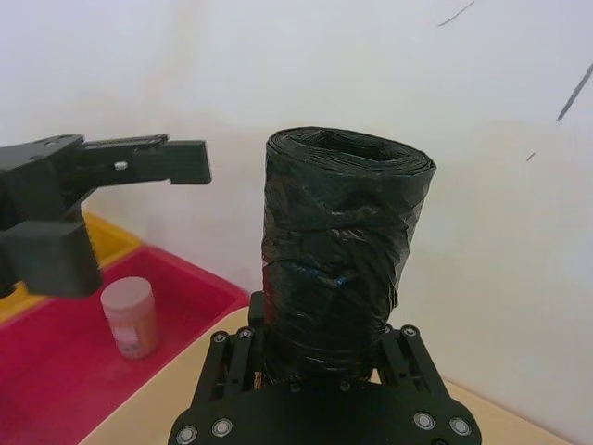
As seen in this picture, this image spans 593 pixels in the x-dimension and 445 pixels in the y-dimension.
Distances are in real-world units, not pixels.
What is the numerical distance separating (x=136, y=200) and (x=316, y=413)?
42.6 centimetres

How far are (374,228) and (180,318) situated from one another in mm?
408

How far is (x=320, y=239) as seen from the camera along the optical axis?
0.330 ft

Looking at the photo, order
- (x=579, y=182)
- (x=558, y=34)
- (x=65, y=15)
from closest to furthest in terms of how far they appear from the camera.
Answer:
(x=558, y=34) < (x=579, y=182) < (x=65, y=15)

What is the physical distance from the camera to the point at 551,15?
0.607 ft

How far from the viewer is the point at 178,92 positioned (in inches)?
13.76

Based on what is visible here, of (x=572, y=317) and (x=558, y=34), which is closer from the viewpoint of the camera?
(x=558, y=34)

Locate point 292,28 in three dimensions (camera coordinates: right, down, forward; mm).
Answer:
(-2, -141, 263)

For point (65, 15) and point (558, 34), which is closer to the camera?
point (558, 34)

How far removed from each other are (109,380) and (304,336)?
350 millimetres

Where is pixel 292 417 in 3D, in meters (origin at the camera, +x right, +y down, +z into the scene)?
(-0.001, 0.055, 0.102)

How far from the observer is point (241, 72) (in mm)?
302

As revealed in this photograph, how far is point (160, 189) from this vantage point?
429mm

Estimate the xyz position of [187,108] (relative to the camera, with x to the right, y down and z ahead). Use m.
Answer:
(-0.104, -0.110, 0.352)

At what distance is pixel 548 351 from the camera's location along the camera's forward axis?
25.9 cm

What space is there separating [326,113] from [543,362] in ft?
0.800

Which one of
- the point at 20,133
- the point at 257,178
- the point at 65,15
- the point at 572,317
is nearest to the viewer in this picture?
the point at 572,317

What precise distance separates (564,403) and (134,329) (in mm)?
383

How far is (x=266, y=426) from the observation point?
0.325ft

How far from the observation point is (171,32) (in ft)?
1.064

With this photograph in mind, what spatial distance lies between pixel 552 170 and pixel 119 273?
444 millimetres

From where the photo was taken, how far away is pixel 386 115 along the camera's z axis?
25.2cm

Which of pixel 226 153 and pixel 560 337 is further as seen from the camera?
pixel 226 153
